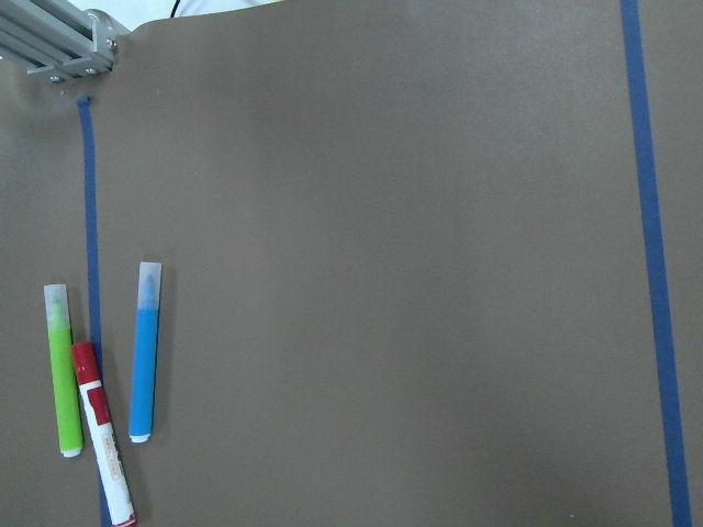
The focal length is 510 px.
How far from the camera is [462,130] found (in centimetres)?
34.1

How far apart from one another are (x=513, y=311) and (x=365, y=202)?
12.3 centimetres

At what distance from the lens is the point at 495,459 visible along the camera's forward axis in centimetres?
32.4

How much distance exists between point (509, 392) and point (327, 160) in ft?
0.65

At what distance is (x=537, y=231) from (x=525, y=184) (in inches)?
1.23

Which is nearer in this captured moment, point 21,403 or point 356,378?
point 356,378

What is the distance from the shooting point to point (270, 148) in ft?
1.22

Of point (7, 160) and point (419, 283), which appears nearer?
point (419, 283)

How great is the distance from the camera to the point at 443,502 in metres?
0.33

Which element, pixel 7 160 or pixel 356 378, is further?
pixel 7 160

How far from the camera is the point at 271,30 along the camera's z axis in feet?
1.24

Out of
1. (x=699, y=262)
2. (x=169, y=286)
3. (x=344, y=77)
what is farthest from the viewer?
(x=169, y=286)

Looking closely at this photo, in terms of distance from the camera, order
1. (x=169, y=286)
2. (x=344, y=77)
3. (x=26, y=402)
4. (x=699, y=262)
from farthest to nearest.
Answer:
(x=26, y=402), (x=169, y=286), (x=344, y=77), (x=699, y=262)

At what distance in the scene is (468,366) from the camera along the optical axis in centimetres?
33.2

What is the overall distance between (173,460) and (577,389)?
0.949 ft

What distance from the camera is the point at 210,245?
0.38m

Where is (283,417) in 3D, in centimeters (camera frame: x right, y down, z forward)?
(-4.8, 11.1, 35.9)

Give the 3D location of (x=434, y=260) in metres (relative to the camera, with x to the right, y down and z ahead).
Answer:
(0.056, -0.001, 0.341)

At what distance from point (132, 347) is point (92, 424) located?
0.203 ft

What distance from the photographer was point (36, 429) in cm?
40.8

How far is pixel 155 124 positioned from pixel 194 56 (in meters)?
0.06

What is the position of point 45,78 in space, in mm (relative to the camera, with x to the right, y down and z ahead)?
(-244, -146, 403)

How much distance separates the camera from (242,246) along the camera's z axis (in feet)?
1.23
